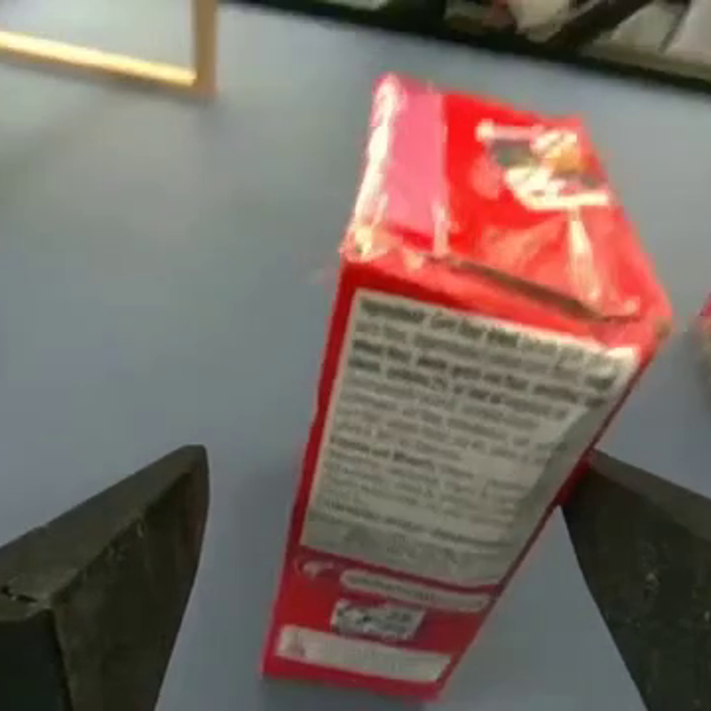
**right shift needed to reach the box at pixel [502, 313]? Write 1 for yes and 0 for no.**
1

